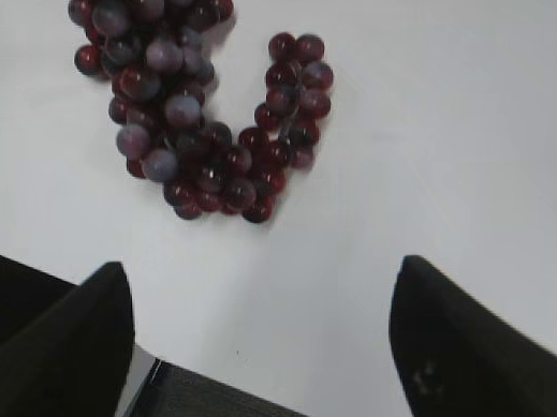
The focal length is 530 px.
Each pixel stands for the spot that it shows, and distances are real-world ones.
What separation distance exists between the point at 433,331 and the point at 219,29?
0.224 m

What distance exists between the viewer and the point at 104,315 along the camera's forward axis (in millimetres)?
101

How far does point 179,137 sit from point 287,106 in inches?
2.14

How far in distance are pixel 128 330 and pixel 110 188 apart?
0.178 metres

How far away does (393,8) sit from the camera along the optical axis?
286mm

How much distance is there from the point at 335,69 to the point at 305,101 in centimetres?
5.3

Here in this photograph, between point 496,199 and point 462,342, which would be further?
point 496,199

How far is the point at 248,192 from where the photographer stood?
24.0 centimetres

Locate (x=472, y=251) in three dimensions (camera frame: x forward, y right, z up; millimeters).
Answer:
(297, 108, -24)

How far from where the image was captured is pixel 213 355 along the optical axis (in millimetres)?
295

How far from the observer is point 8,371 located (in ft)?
0.253

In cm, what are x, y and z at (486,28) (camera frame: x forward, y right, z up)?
(29.1, 11.5, 9.9)

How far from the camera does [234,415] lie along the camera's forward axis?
1.132m

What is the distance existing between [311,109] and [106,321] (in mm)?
165

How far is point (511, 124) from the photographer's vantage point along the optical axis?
295mm

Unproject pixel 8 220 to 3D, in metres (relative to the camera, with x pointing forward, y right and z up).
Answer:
(0.282, -0.145, -0.006)

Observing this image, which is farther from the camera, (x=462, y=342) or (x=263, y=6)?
(x=263, y=6)

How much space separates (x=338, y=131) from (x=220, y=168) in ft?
0.274

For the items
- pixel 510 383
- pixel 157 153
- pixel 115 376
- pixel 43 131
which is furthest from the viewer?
pixel 43 131

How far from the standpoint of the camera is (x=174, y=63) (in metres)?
0.229

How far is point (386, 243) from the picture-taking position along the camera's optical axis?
0.294 meters

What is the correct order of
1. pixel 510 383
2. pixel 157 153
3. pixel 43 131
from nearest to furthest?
pixel 510 383 → pixel 157 153 → pixel 43 131

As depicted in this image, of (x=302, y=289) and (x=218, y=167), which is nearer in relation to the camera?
(x=218, y=167)
